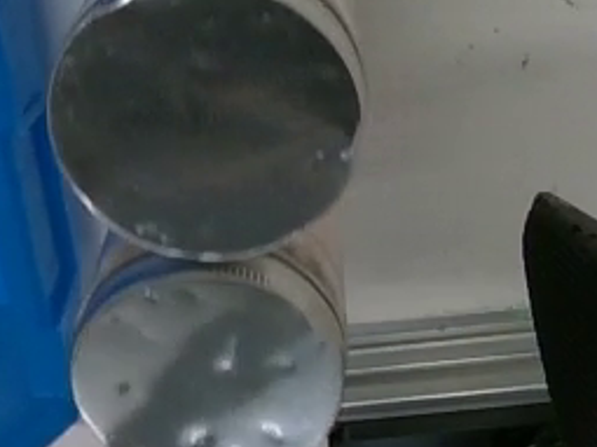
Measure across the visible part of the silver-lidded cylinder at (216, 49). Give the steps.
Actual size ≈ 5.2 cm
Edge pixels: (54, 70), (352, 32)
Size in the image = sqrt((352 - 54)^2 + (70 - 32)^2) = 300 px
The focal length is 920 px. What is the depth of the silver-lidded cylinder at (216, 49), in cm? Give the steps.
Depth = focal length * actual size / size in the image = 920 * 5.2 / 300 = 15.9 cm
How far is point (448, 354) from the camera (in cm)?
37.1
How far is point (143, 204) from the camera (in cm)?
16.8
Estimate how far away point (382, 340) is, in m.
0.37
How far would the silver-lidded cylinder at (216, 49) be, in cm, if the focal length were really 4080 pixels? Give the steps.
Depth = focal length * actual size / size in the image = 4080 * 5.2 / 300 = 70.7 cm
